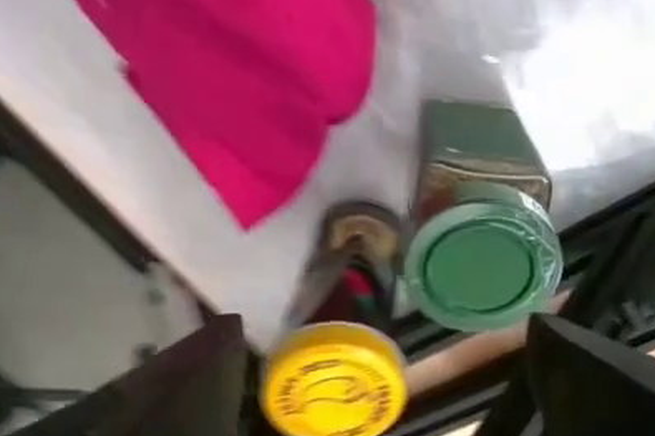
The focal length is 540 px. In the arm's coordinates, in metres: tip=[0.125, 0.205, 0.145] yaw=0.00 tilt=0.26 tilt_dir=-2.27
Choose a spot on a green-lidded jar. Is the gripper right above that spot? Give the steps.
Green-lidded jar: at (481, 259)
Where the gripper would land: (417, 124)
Offset right in the image ≈ 0.022 m
Offset up in the image ≈ -0.011 m
Image right, in the arm's axes = (cos(yaw), sin(yaw)) = (cos(0.00), sin(0.00)) = (1.000, 0.000)
Image up, in the arm's axes = (-sin(yaw), cos(yaw)) = (0.000, 1.000)
Move = offset right · image right + offset up · image up = 0.022 · (1.000, 0.000) + (-0.011) · (0.000, 1.000) = (0.022, -0.011) m
Goal = tip + move = (0.125, 0.205) + (0.022, -0.011) = (0.147, 0.194) m
Length of the move = √(0.022² + (-0.011)²) = 0.025 m
Lined up (within 0.02 m)? 0.025 ≥ 0.02, so no
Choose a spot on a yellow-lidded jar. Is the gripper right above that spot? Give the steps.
Yellow-lidded jar: at (332, 383)
Where the gripper would land: (417, 124)
Offset right in the image ≈ -0.020 m
Offset up in the image ≈ -0.063 m
Image right, in the arm's axes = (cos(yaw), sin(yaw)) = (cos(0.00), sin(0.00)) = (1.000, 0.000)
Image up, in the arm's axes = (-sin(yaw), cos(yaw)) = (0.000, 1.000)
Move = offset right · image right + offset up · image up = -0.020 · (1.000, 0.000) + (-0.063) · (0.000, 1.000) = (-0.020, -0.063) m
Goal = tip + move = (0.125, 0.205) + (-0.020, -0.063) = (0.105, 0.142) m
Length of the move = √((-0.020)² + (-0.063)²) = 0.066 m
Lined up (within 0.02 m)? 0.066 ≥ 0.02, so no
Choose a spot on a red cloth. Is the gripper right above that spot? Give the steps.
Red cloth: at (247, 60)
Where the gripper would land: (417, 124)
Offset right in the image ≈ -0.058 m
Offset up in the image ≈ 0.030 m
Image right, in the arm's axes = (cos(yaw), sin(yaw)) = (cos(0.00), sin(0.00)) = (1.000, 0.000)
Image up, in the arm's axes = (-sin(yaw), cos(yaw)) = (0.000, 1.000)
Move = offset right · image right + offset up · image up = -0.058 · (1.000, 0.000) + 0.030 · (0.000, 1.000) = (-0.058, 0.030) m
Goal = tip + move = (0.125, 0.205) + (-0.058, 0.030) = (0.067, 0.235) m
Length of the move = √((-0.058)² + 0.030²) = 0.065 m
Lined up (within 0.02 m)? 0.065 ≥ 0.02, so no
